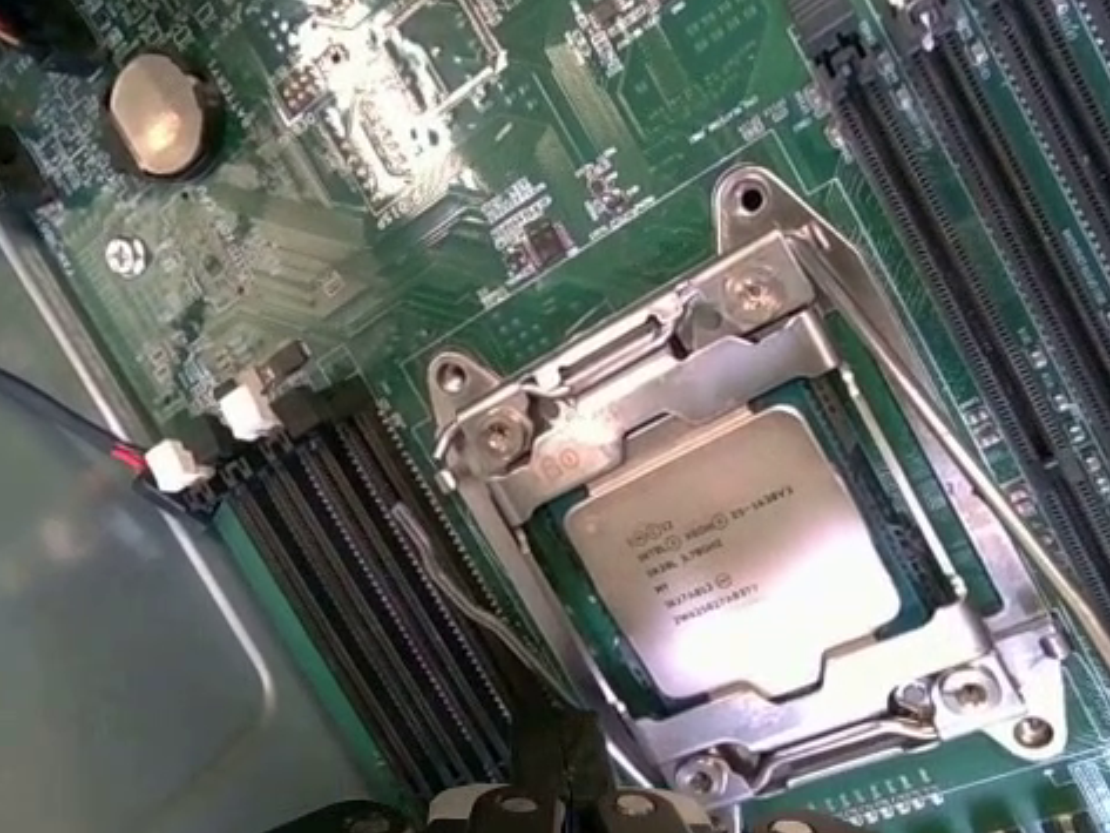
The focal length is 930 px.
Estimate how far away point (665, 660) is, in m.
0.16
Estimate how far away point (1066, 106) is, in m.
0.12
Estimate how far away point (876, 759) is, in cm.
15.1
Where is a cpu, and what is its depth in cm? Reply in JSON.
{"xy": [749, 554], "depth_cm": 14.6}
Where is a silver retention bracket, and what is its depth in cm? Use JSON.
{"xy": [745, 247], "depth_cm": 13.6}
